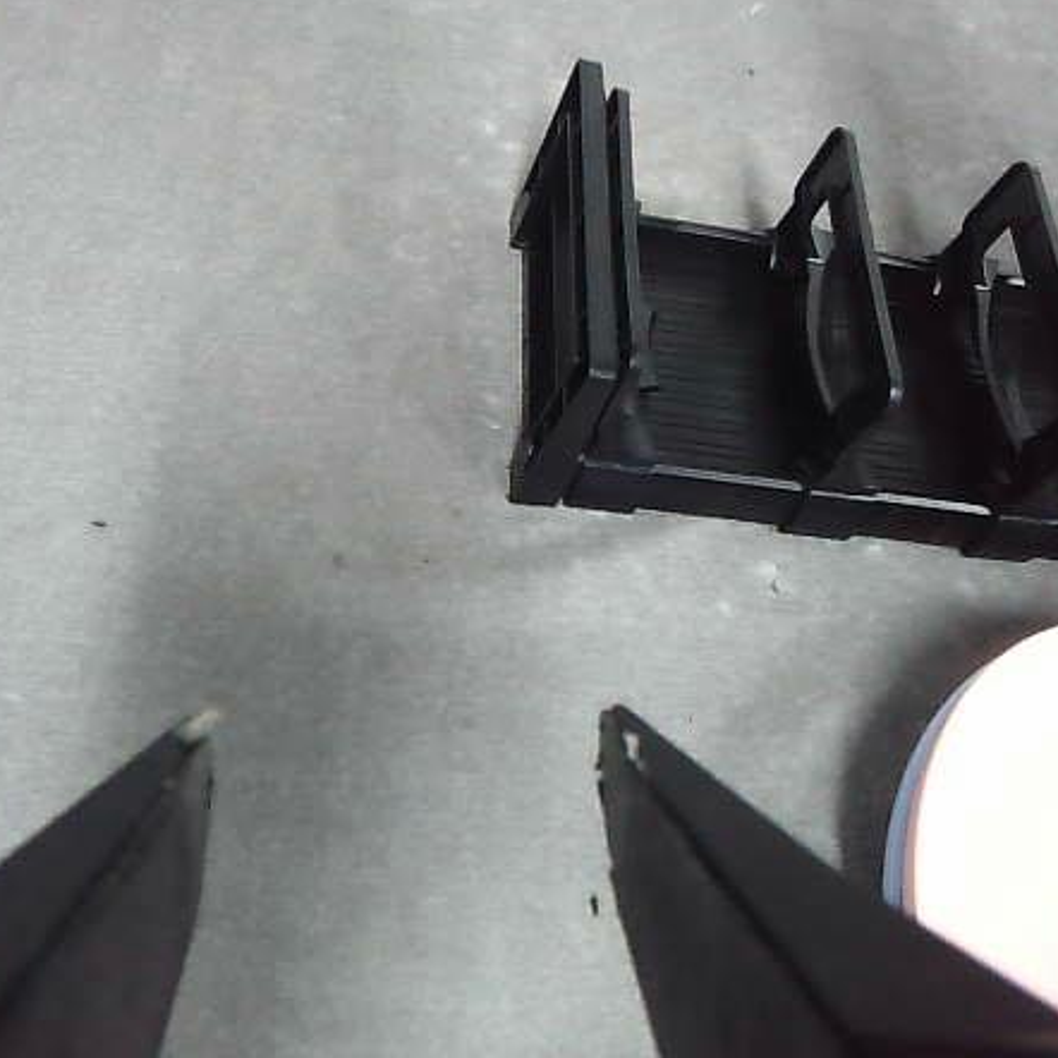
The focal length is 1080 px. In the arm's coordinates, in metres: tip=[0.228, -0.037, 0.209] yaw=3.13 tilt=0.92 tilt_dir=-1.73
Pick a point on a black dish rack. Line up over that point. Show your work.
Black dish rack: at (774, 377)
Spot straight below the gripper: (286, 973)
Error right in the picture ~ 0.164 m
Error up in the picture ~ 0.197 m
Picture right, in the arm's axes = (cos(yaw), sin(yaw)) = (cos(3.13), sin(3.13)) = (-1.000, 0.012)
Picture up, in the arm's axes = (-sin(yaw), cos(yaw)) = (-0.012, -1.000)
Move = error right * picture right + error up * picture up = 0.164 * (-1.000, 0.012) + 0.197 * (-0.012, -1.000) = (-0.166, -0.195) m
Target = tip + move = (0.228, -0.037) + (-0.166, -0.195) = (0.062, -0.232) m
Distance to move = sqrt((-0.166)**2 + (-0.195)**2) = 0.256 m
Lined up to begin with (within 0.02 m)? 0.256 >= 0.02, so no
